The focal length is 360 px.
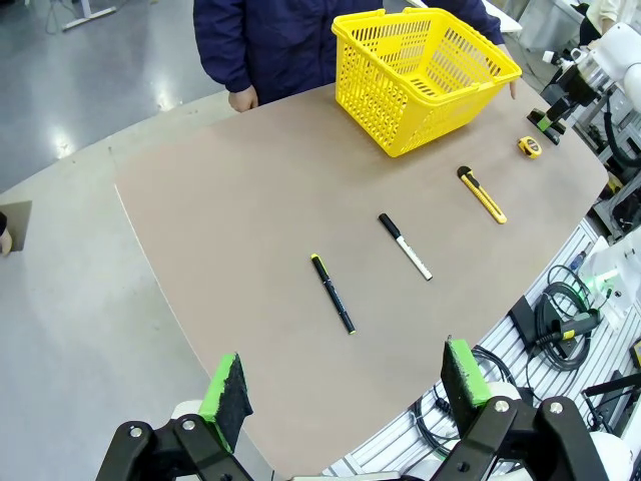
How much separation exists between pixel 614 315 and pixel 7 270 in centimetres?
232.4

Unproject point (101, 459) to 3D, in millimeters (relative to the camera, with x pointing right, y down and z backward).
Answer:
(-810, 799, -1006)

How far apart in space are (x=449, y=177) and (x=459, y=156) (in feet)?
0.252

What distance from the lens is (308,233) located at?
0.578 m

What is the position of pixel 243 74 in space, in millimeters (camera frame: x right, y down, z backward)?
(-187, -421, -821)

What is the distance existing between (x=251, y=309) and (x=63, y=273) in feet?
4.120

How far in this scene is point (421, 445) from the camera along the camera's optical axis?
0.579 meters

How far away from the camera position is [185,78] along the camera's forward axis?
1934mm

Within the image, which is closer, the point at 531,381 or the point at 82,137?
the point at 531,381

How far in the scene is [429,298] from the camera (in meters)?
0.565

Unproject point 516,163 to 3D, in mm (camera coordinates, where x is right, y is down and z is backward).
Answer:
(468, -192, -761)

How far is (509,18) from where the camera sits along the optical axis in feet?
4.280

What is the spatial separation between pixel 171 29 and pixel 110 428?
8.273ft

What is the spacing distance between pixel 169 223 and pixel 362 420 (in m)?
0.415

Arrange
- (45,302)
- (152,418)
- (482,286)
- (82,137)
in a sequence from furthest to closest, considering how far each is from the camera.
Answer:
(82,137) > (45,302) > (152,418) > (482,286)

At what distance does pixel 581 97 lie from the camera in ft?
1.931

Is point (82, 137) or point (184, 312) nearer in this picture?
point (184, 312)

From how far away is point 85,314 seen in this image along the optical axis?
4.029ft

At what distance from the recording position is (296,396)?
18.25 inches

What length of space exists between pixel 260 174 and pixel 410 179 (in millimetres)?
279

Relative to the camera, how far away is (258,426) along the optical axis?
0.436 m

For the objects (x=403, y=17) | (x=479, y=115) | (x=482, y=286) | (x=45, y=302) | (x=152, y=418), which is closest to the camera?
(x=482, y=286)

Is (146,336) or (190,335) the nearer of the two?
(190,335)
